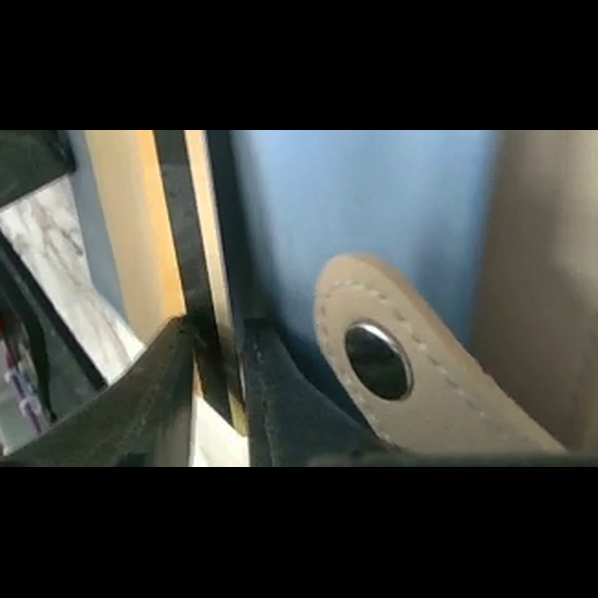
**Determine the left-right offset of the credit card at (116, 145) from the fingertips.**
Left 2.2 cm.

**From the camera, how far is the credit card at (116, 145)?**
14.9 cm.

